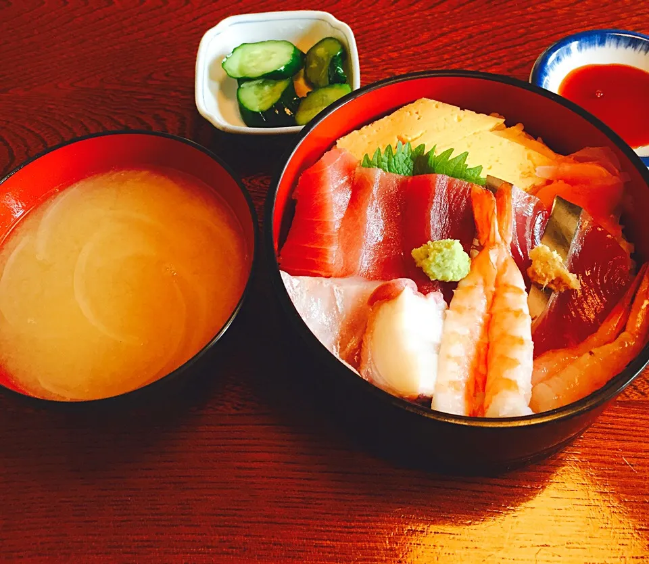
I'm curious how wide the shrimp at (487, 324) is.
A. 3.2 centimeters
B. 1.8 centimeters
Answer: A. 3.2 centimeters
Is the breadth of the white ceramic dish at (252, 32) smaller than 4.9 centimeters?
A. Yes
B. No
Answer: B. No
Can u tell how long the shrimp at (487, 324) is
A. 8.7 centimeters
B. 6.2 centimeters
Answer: A. 8.7 centimeters
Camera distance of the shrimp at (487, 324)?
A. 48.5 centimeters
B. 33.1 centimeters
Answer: B. 33.1 centimeters
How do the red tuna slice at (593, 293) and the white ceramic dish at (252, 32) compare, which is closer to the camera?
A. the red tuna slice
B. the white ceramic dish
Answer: A. the red tuna slice
